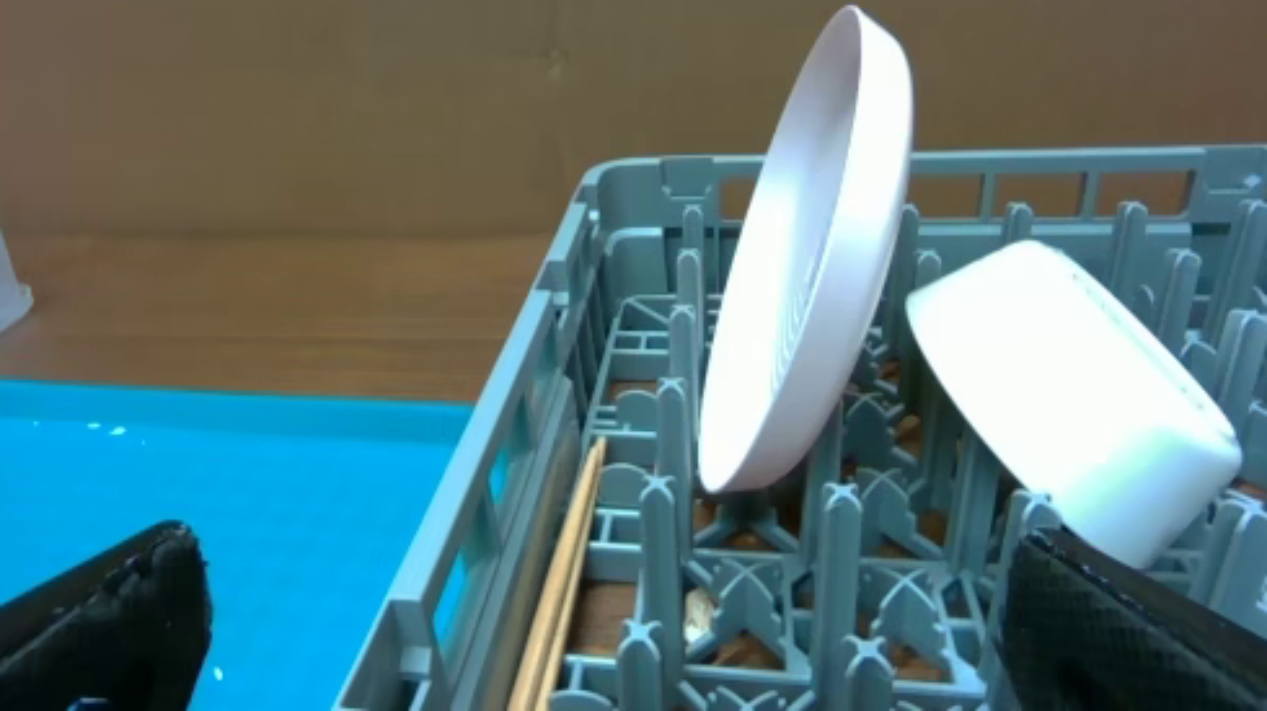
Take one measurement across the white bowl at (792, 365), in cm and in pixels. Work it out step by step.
Real size ~ 15.1 cm
Edges: (745, 487), (879, 30)
Apparent size = sqrt((879 - 745)**2 + (487 - 30)**2) = 476 px
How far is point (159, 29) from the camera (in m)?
0.622
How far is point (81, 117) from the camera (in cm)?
66.8
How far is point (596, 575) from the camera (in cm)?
33.0
